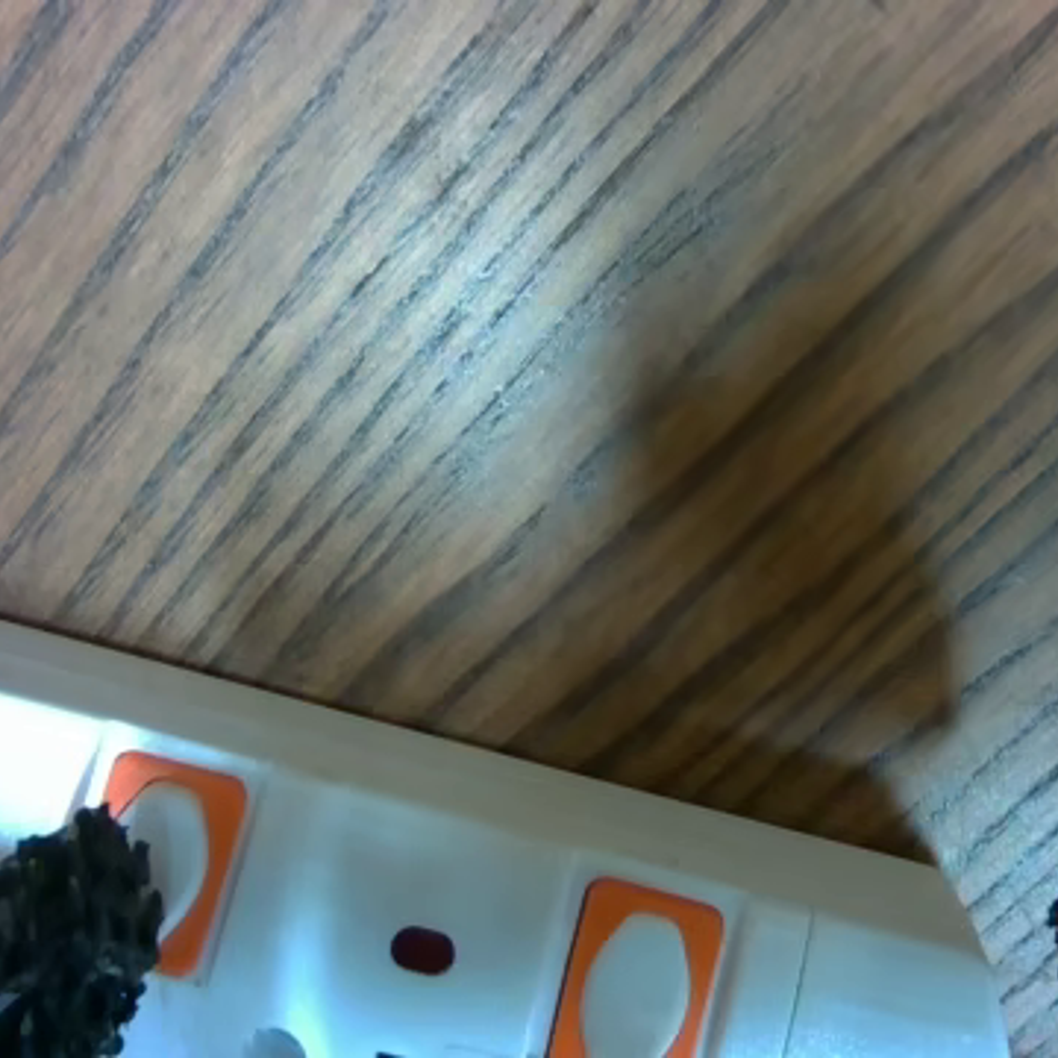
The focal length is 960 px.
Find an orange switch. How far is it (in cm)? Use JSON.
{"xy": [639, 956], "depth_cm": 10.1}
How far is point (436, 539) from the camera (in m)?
0.12
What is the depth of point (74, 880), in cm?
8.2
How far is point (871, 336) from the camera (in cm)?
10.8
